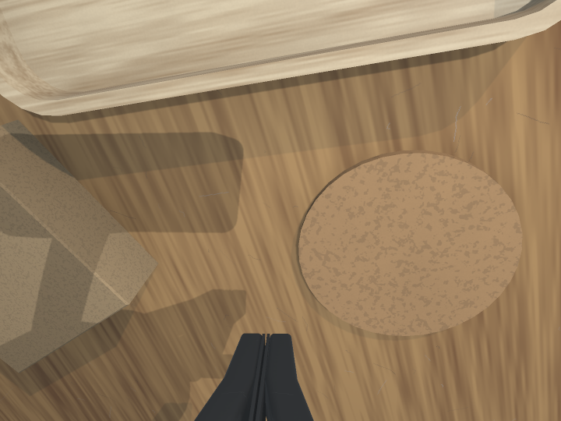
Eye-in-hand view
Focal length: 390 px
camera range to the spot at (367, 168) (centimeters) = 16.7
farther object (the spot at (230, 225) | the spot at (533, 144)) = spot at (230, 225)
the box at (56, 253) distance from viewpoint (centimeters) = 17.1
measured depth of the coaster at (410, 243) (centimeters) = 18.0
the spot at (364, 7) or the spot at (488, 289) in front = spot at (364, 7)
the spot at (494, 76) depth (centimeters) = 14.9
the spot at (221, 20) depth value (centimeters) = 14.9
